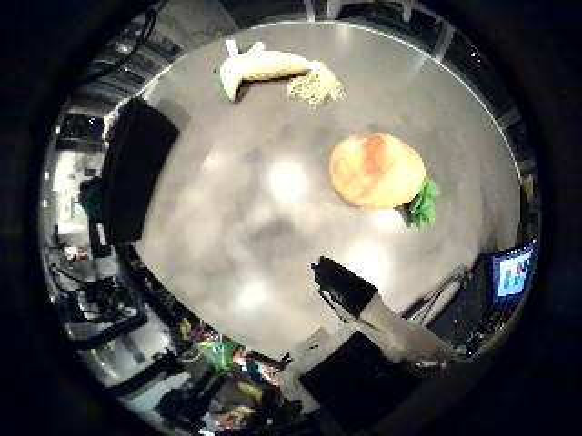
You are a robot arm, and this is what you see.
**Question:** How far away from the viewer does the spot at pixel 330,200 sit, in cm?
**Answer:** 18.7 centimeters

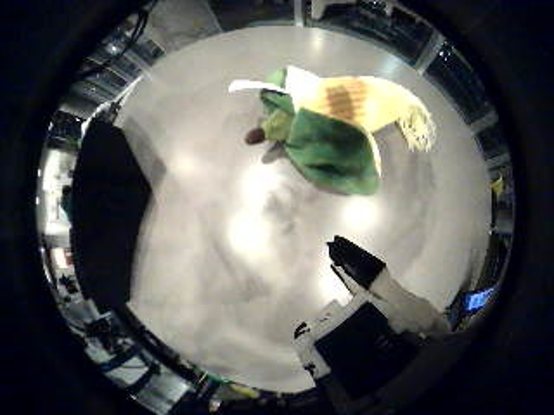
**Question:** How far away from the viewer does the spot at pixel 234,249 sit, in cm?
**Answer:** 14.0 centimeters

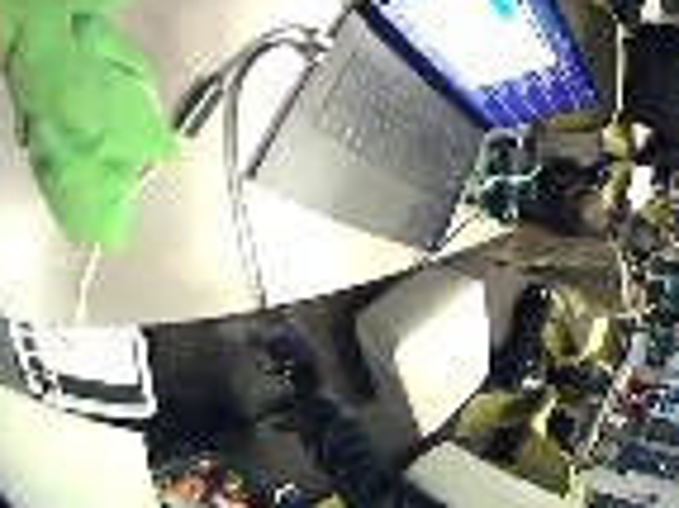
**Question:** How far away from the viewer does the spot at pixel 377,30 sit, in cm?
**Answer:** 41.1 centimeters

